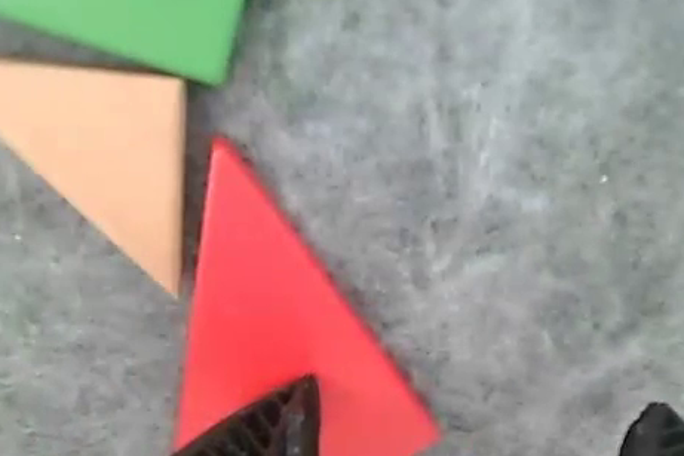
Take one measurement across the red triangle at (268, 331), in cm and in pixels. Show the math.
Physical span ≈ 3.4 cm
Endpoints: (181, 395), (334, 284)
Span in pixels = sqrt((334 - 181)^2 + (395 - 284)^2) = 189 px
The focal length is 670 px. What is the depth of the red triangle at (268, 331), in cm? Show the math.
Distance from the camera = focal length * physical span / span in pixels = 670 * 3.4 / 189 = 12.1 cm
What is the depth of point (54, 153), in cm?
9.4
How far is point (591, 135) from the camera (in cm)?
11.1
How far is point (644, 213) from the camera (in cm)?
11.7
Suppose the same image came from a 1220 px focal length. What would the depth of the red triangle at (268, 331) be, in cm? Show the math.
Distance from the camera = focal length * physical span / span in pixels = 1220 * 3.4 / 189 = 21.9 cm
